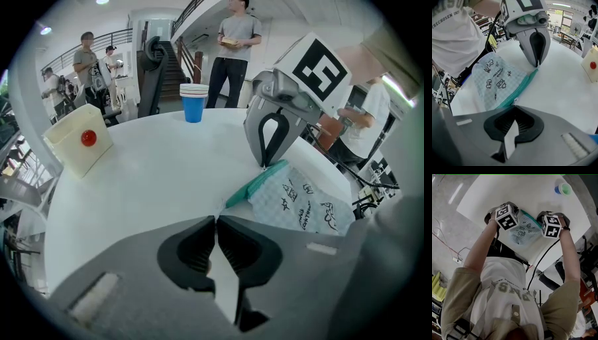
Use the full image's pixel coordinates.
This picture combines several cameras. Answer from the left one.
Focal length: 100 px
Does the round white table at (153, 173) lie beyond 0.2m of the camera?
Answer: no
